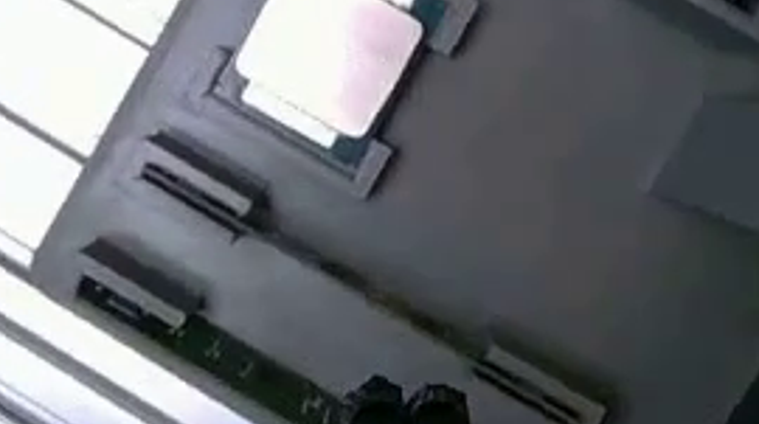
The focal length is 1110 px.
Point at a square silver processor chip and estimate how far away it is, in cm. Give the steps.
Position in the image: (330, 49)
Edge pixels: (262, 8), (395, 86)
Apparent size = √((395 - 262)² + (86 - 8)²) = 154 px
Physical size ≈ 4.2 cm
Distance = focal length · physical size / apparent size = 1110 · 4.2 / 154 = 30.3 cm
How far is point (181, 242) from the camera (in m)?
0.319
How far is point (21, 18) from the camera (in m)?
0.331
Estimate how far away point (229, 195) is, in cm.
29.6
